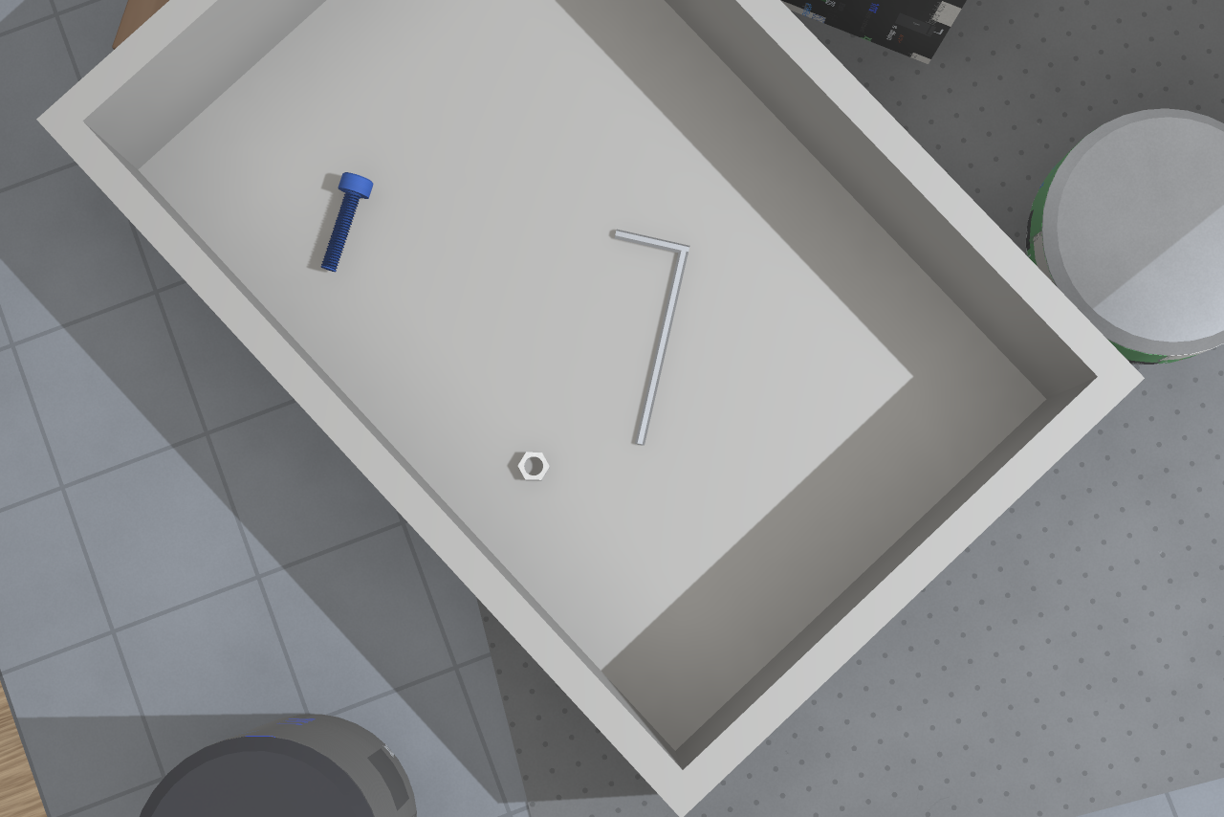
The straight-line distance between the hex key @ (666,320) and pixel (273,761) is 8 inches.
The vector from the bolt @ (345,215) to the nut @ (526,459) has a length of 4 inches.
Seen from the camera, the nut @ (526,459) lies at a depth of 26 inches.
